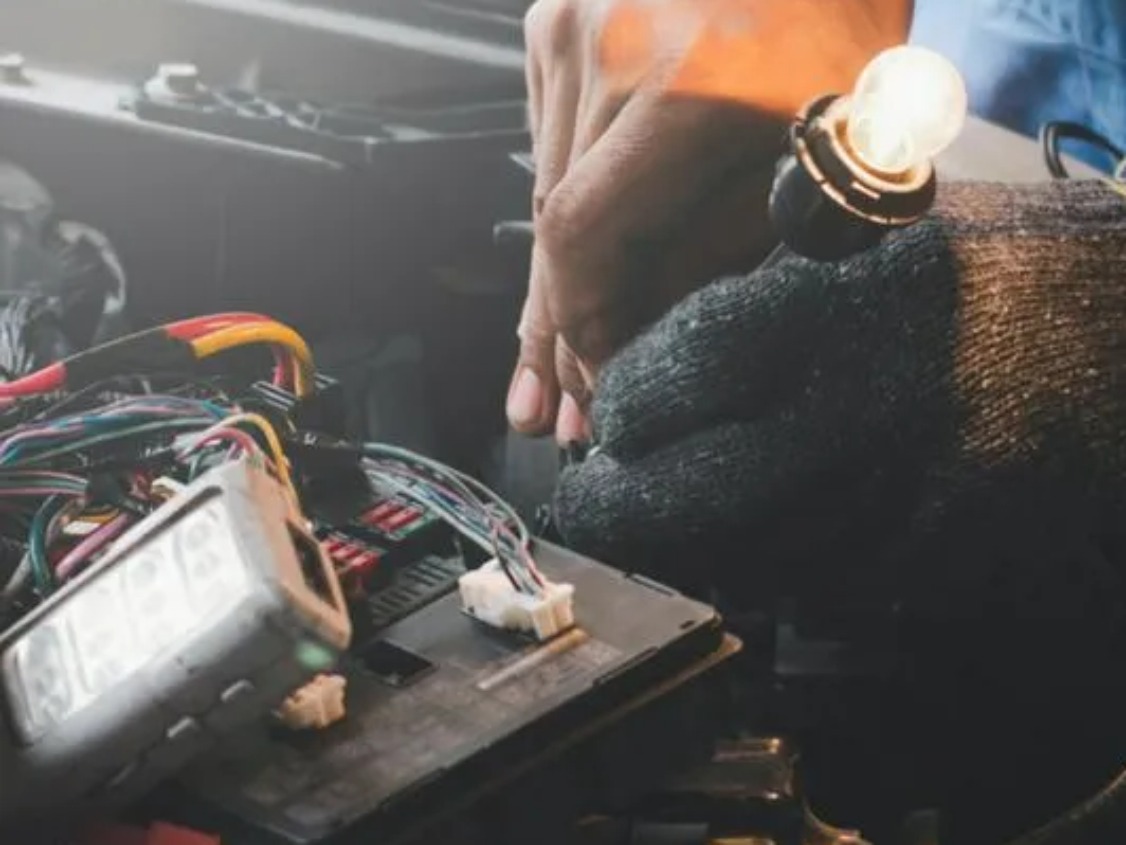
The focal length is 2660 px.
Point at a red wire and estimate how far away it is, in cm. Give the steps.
Pixel: (227, 322)
Edges: (174, 320), (286, 358)
Span in the image = √((286 − 174)² + (358 − 320)²) = 118 px
True span ≈ 3.2 cm
Depth = focal length × true span ÷ span in the image = 2660 × 3.2 ÷ 118 = 72.1 cm
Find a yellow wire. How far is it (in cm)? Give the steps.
Pixel: (261, 337)
Edges: (191, 339), (312, 358)
Span in the image = √((312 − 191)² + (358 − 339)²) = 122 px
True span ≈ 3.3 cm
Depth = focal length × true span ÷ span in the image = 2660 × 3.3 ÷ 122 = 72.0 cm
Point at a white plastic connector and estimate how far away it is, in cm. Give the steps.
Pixel: (515, 604)
Edges: (460, 587), (572, 619)
Span in the image = √((572 − 460)² + (619 − 587)²) = 116 px
True span ≈ 2.6 cm
Depth = focal length × true span ÷ span in the image = 2660 × 2.6 ÷ 116 = 59.6 cm
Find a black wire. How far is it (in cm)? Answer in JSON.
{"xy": [1110, 795], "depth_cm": 63.6}
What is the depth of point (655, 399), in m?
0.65
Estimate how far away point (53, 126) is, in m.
0.86
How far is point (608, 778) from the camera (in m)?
0.58
